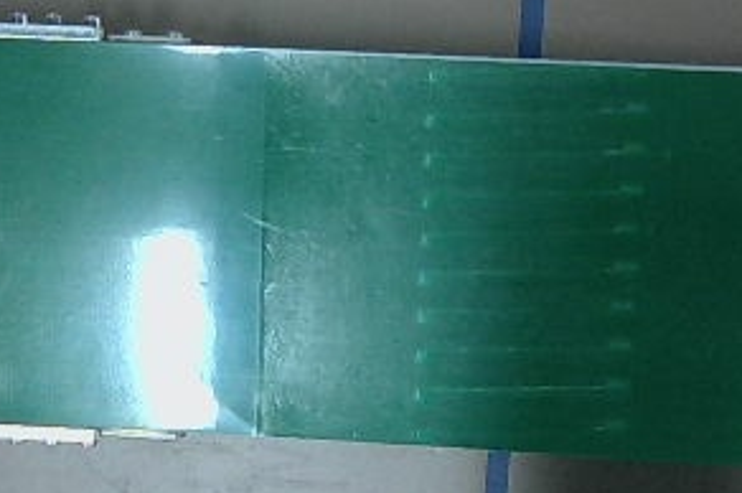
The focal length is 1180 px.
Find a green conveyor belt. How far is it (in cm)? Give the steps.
Position in the image: (623, 263)
Opposite edges: (533, 447), (552, 61)
Size in pixels = √((552 − 533)² + (447 − 61)²) = 386 px
True size ≈ 14.4 cm
Depth = focal length × true size / size in pixels = 1180 × 14.4 / 386 = 44.0 cm
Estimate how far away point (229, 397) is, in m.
0.453
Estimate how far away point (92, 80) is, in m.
0.441
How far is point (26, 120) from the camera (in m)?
0.444
